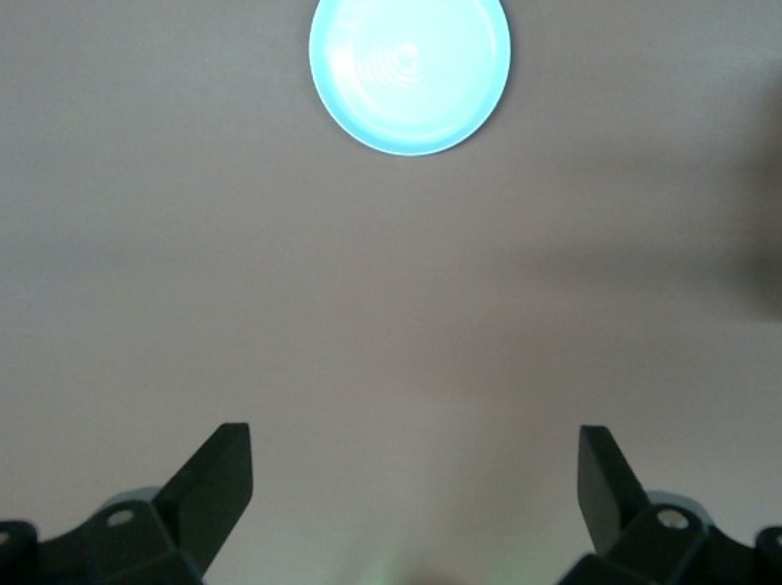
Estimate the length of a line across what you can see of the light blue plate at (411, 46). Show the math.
Physical size ~ 18.7 cm
Edge pixels: (309, 50), (510, 50)
Size in the image = 510 - 309 = 201 px
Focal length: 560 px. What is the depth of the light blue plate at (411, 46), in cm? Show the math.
Depth = focal length * physical size / size in the image = 560 * 18.7 / 201 = 52.1 cm
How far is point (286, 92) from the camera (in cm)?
54.1
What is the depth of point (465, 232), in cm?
56.6
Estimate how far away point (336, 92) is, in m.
0.530
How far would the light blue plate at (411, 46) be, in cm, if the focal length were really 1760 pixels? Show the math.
Depth = focal length * physical size / size in the image = 1760 * 18.7 / 201 = 163.7 cm
